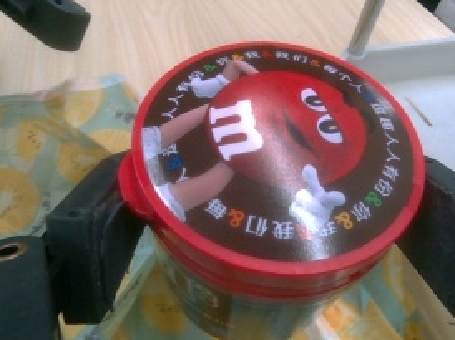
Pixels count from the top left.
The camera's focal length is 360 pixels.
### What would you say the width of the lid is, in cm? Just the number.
5.2

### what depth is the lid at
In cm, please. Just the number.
6.3

